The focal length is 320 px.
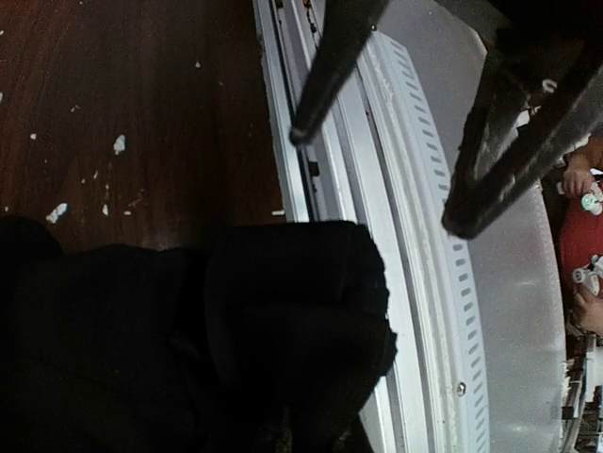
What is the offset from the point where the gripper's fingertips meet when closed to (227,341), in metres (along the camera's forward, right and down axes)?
(-0.015, -0.023, -0.024)

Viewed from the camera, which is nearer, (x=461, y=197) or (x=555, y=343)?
(x=461, y=197)

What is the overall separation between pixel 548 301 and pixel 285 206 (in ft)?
1.595

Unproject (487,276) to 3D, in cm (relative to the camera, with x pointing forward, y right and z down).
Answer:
(24.3, 15.3, 3.6)

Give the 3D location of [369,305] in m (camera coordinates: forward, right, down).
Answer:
(0.076, 0.015, 0.017)

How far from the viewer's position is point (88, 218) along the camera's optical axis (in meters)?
0.085

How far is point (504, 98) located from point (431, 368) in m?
0.153

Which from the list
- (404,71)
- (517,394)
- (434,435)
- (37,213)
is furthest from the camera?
(517,394)

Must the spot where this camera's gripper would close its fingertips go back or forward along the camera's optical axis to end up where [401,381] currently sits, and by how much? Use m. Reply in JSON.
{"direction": "forward", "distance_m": 0.062}

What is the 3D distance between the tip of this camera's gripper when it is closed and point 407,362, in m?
0.087

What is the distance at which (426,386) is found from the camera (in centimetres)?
16.6

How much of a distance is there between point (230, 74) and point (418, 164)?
13.7 centimetres

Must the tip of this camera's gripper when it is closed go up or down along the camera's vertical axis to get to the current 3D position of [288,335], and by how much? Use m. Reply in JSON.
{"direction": "up", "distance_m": 0.028}

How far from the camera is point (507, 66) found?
8.0 centimetres

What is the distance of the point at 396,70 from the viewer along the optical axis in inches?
8.81

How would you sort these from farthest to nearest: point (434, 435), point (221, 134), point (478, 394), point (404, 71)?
point (404, 71)
point (478, 394)
point (434, 435)
point (221, 134)

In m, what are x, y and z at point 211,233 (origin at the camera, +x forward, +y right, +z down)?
(0.112, -0.036, -0.001)

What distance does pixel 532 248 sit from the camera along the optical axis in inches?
14.64

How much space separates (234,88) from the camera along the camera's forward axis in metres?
0.131

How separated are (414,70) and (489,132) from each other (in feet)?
0.683

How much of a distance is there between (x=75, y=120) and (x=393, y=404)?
0.194 metres

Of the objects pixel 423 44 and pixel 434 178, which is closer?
pixel 434 178

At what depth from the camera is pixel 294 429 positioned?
67mm

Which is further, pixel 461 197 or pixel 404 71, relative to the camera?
pixel 404 71

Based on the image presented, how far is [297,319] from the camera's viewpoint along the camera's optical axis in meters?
0.074

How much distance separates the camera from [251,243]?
83mm

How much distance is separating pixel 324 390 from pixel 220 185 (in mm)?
84
